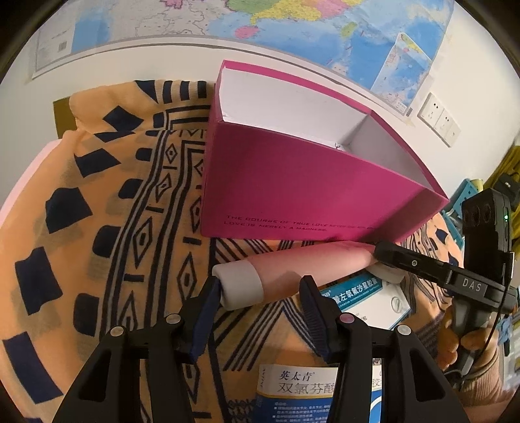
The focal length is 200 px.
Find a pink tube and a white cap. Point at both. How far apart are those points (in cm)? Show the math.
Pink tube: pixel (269, 276), depth ≈ 12.5 cm
White cap: pixel (242, 290), depth ≈ 11.6 cm
Difference across the image ≈ 1.8 cm
Depth difference = 12.5 − 11.6 = 0.9 cm
Straight-line distance = √(difference across the image² + depth difference²) = √(1.8² + 0.9²) = 2.0 cm
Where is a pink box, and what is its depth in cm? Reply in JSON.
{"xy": [300, 160], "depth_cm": 11.2}
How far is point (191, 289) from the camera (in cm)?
13.7
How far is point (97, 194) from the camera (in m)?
0.155
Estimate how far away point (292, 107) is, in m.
0.297
